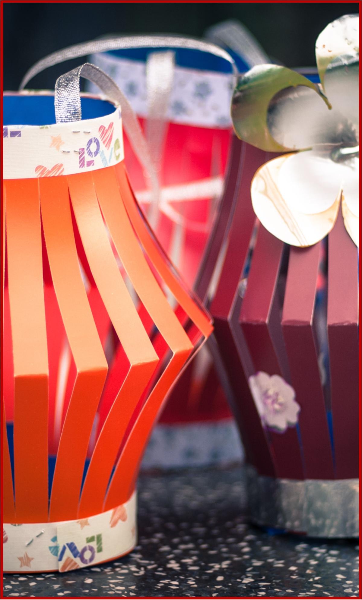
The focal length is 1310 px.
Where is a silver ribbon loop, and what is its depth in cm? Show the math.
Location: (125, 44)
Edge pixels: (24, 75), (224, 50)
Apparent size = √((224 − 24)² + (75 − 50)²) = 202 px
True size ≈ 7.3 cm
Distance = focal length × true size / apparent size = 1310 × 7.3 / 202 = 47.3 cm
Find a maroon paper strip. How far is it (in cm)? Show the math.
Location: (343, 348)
Edge pixels: (340, 211), (347, 478)
Apparent size = √((347 − 340)² + (478 − 211)²) = 267 px
True size ≈ 9.1 cm
Distance = focal length × true size / apparent size = 1310 × 9.1 / 267 = 44.6 cm
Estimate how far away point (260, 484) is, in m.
0.47
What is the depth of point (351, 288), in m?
0.44
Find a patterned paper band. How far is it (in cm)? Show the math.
Location: (183, 94)
Edge pixels: (91, 61), (229, 107)
Apparent size = √((229 − 91)² + (107 − 61)²) = 145 px
True size ≈ 6.0 cm
Distance = focal length × true size / apparent size = 1310 × 6.0 / 145 = 54.2 cm
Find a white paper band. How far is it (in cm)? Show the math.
Location: (71, 541)
Edge pixels: (3, 554), (135, 527)
Apparent size = √((135 − 3)² + (554 − 527)²) = 135 px
True size ≈ 4.5 cm
Distance = focal length × true size / apparent size = 1310 × 4.5 / 135 = 43.7 cm
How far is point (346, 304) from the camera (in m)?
0.44
